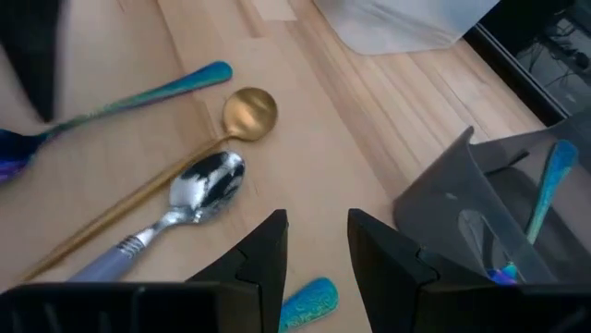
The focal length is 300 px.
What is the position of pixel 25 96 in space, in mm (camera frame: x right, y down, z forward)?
(-126, -33, 139)

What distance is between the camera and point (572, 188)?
0.272 metres

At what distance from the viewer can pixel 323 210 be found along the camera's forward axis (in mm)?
212

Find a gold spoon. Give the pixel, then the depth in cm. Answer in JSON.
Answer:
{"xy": [247, 113], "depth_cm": 21.6}

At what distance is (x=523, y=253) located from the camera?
148mm

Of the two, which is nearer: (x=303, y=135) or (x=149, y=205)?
(x=149, y=205)

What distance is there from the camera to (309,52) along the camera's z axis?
29.8 cm

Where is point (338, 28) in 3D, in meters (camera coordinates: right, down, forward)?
(0.048, -0.151, 0.323)

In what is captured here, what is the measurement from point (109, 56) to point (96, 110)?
5.2 cm

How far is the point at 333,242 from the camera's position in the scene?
20.3 centimetres

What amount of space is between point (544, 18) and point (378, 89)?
93.27 inches

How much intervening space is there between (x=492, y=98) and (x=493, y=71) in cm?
6.4

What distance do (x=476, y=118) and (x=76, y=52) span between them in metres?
0.378

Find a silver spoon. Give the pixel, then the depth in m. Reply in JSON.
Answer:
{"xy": [205, 189], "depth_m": 0.180}

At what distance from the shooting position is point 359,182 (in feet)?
0.771

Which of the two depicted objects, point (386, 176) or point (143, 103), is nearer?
point (143, 103)

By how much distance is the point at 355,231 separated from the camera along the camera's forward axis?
9.7 cm

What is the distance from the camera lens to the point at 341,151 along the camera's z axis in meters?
0.245

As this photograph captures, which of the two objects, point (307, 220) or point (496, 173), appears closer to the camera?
point (307, 220)
